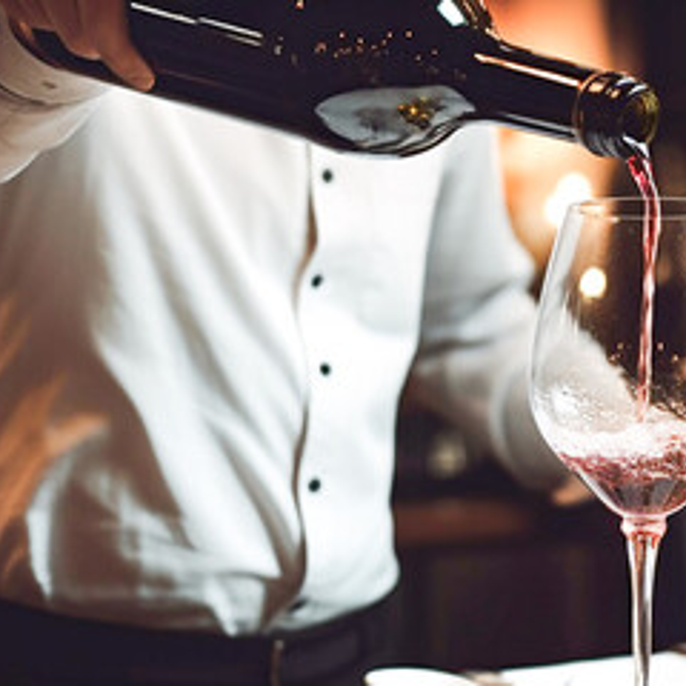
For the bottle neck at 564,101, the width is 3.2cm.
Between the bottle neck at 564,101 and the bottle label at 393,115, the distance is 11.6cm.
